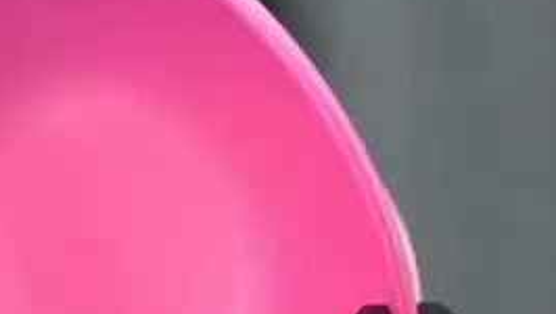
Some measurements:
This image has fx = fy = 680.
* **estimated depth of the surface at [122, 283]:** 15 cm.
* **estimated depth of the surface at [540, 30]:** 46 cm.
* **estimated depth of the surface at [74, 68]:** 14 cm.
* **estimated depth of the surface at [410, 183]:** 43 cm.
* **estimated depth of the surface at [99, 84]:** 14 cm.
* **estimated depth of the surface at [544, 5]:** 47 cm.
